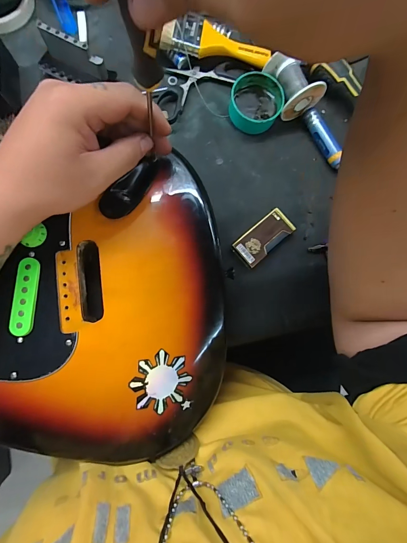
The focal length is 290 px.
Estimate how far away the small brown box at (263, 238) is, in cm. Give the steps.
Opposite edges: (240, 258), (286, 217)
Actual size ≈ 7.0 cm
Size in pixels = sqrt((286 - 240)^2 + (258 - 217)^2) = 62 px
Depth = focal length * actual size / size in pixels = 290 * 7.0 / 62 = 32.7 cm
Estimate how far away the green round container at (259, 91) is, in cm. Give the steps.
Opposite edges: (255, 71), (255, 135)
Actual size ≈ 7.6 cm
Size in pixels = 135 - 71 = 64 px
Depth = focal length * actual size / size in pixels = 290 * 7.6 / 64 = 34.4 cm
